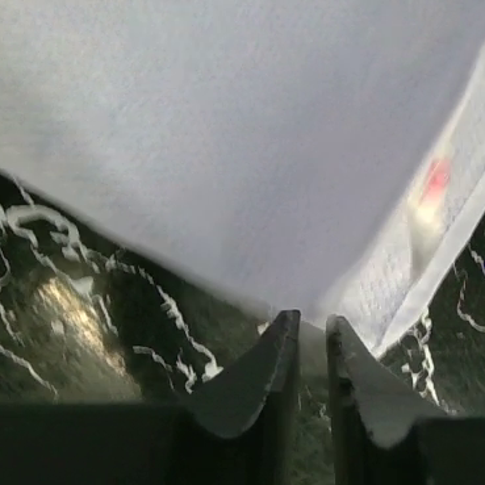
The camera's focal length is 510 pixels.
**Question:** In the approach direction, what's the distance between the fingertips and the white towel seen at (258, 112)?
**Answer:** The forward distance from the fingertips along the gripper's axis to the white towel seen at (258, 112) is 12 centimeters.

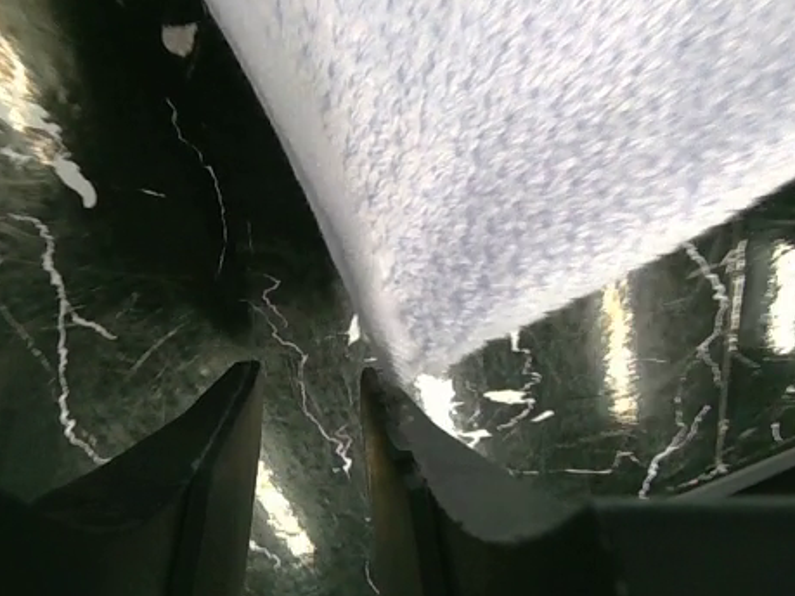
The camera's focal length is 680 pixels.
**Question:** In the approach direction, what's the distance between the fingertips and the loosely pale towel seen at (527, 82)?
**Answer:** The forward distance from the fingertips along the gripper's axis to the loosely pale towel seen at (527, 82) is 3 centimeters.

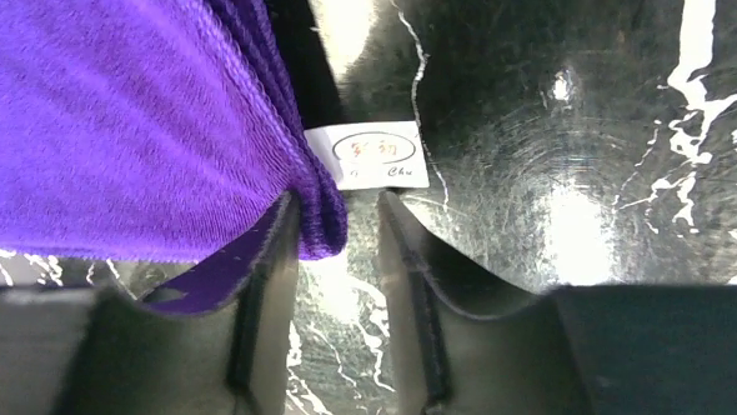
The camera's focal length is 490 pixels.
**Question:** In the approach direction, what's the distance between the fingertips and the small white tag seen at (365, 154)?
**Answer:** The forward distance from the fingertips along the gripper's axis to the small white tag seen at (365, 154) is 1 centimeter.

